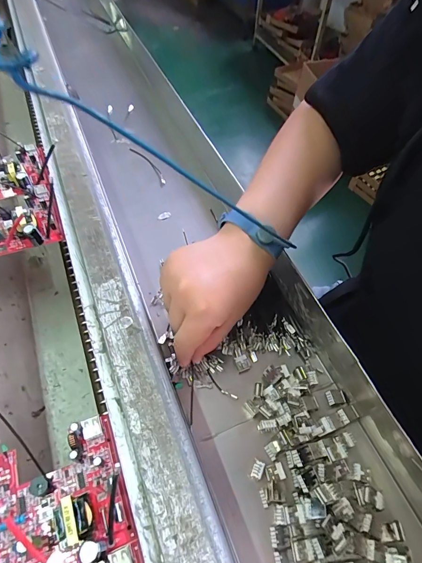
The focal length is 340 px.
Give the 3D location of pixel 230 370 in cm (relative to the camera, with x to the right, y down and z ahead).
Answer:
(1.9, 8.8, 33.5)

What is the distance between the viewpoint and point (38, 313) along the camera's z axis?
1.402 feet

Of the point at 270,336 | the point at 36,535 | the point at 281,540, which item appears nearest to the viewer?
the point at 36,535

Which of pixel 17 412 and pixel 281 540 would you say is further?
pixel 17 412

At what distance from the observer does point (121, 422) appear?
0.25m

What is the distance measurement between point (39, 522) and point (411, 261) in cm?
46.7

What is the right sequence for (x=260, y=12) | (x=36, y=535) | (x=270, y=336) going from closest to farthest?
(x=36, y=535)
(x=270, y=336)
(x=260, y=12)

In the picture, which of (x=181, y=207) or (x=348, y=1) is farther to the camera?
(x=348, y=1)

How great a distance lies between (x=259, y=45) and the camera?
2172 millimetres

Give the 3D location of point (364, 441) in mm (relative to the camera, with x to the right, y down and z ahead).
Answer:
(135, 140, 295)

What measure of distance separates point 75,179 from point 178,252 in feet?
0.59

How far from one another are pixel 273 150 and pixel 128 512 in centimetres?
36.3

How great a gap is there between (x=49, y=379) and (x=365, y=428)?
32.6cm

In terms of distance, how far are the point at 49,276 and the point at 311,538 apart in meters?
0.41

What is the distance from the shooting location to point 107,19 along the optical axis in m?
0.77

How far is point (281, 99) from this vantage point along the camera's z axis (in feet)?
5.88

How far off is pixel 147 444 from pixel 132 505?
3.7 cm

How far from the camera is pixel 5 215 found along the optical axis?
14.39 inches

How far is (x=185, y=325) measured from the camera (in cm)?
27.7

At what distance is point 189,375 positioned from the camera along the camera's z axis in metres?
0.33

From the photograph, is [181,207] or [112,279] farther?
[181,207]

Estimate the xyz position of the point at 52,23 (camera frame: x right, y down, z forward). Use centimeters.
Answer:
(-36.3, -59.2, 81.3)

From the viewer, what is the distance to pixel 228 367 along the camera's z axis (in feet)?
1.10
